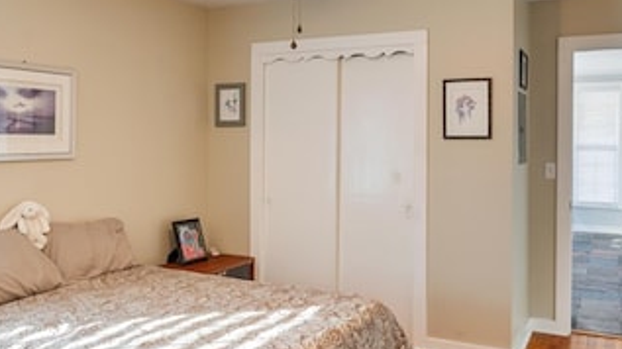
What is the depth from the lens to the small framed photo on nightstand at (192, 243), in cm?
418.0
